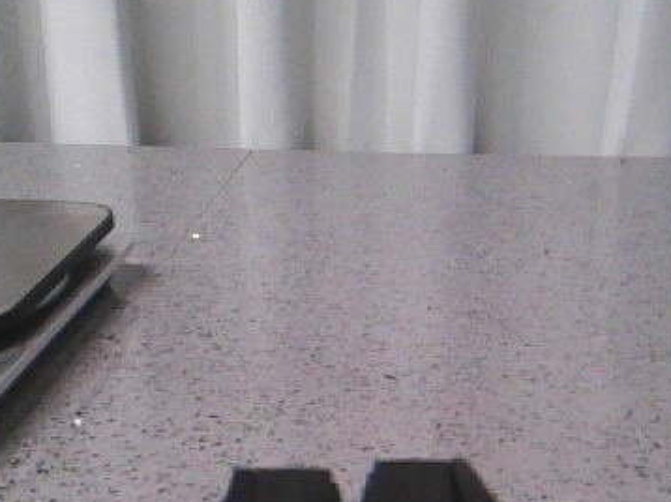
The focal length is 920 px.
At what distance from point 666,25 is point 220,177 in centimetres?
34.0

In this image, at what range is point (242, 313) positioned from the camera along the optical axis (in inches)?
17.00

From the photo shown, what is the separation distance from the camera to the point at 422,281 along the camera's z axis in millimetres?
469

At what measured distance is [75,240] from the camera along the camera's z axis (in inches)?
16.30

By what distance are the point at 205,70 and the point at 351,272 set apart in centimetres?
32.4

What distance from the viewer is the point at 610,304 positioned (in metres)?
0.444

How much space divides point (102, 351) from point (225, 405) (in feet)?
0.238

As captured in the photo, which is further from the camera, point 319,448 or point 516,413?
point 516,413

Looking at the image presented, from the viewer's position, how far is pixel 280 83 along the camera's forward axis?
71.9 cm

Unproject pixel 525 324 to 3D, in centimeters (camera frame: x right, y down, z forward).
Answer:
(8.7, 3.4, 42.1)

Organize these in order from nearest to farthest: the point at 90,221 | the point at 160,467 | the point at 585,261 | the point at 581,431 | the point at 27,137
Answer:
1. the point at 160,467
2. the point at 581,431
3. the point at 90,221
4. the point at 585,261
5. the point at 27,137

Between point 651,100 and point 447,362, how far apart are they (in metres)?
0.398

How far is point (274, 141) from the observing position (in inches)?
28.80

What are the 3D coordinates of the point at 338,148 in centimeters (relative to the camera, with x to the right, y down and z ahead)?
(0.2, -8.2, 74.0)

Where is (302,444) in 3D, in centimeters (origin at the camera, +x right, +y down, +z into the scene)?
(-1.2, 6.9, 32.4)

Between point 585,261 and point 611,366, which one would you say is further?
point 585,261

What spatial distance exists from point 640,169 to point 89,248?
0.427 m

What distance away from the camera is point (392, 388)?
363mm

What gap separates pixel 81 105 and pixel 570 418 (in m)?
0.521

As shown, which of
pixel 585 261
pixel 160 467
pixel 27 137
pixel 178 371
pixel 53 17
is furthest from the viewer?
pixel 27 137

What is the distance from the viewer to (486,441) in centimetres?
32.8

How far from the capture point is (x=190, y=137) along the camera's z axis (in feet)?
2.480
